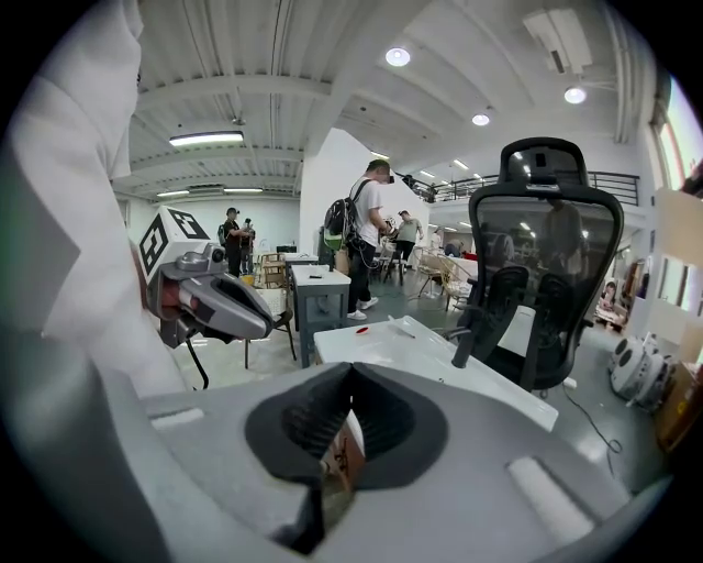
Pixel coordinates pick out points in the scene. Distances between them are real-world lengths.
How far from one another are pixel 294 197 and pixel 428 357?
212.02 inches

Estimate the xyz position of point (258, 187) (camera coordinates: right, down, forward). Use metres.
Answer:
(-2.757, -2.757, 4.117)

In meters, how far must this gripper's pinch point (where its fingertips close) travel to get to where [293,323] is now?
2.02

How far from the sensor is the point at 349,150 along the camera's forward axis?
319.8 cm

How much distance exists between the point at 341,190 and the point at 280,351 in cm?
319.3

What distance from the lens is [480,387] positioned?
1.037ft

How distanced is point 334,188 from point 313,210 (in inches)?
26.97

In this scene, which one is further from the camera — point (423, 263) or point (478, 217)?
point (423, 263)

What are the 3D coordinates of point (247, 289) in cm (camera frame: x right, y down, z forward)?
(-13.8, 1.1, 19.7)

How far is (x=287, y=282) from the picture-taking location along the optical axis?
7.850ft

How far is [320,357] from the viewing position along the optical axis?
46.1 cm

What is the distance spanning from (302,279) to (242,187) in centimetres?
474.5

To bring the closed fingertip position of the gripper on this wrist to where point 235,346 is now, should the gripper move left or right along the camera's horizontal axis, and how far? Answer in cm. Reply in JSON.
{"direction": "left", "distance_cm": 121.4}

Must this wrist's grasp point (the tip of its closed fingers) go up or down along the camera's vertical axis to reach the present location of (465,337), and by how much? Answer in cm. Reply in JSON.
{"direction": "down", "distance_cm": 9.3}

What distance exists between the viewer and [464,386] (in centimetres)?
33.2

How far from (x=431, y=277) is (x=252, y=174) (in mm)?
5172

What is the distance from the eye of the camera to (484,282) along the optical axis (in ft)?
1.79

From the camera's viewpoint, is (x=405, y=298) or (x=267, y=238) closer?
(x=405, y=298)

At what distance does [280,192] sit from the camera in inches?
173.65

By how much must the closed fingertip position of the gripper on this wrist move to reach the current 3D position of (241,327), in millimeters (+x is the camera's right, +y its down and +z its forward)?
(-108, -6, 43)

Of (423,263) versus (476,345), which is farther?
(423,263)

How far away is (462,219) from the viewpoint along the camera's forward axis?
17.340 feet

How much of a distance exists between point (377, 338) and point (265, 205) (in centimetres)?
521.9

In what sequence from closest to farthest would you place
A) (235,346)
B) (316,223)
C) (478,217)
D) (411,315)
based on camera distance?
1. (478,217)
2. (235,346)
3. (411,315)
4. (316,223)

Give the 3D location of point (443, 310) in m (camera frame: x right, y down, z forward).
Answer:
(1.178, 0.381, 1.988)

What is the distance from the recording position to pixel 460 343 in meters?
0.39

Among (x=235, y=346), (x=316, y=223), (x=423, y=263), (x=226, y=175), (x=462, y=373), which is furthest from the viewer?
(x=226, y=175)
